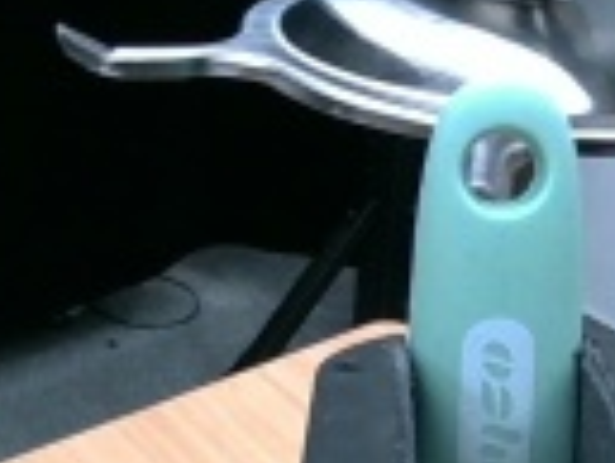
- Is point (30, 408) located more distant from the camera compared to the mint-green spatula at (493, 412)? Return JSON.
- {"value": true}
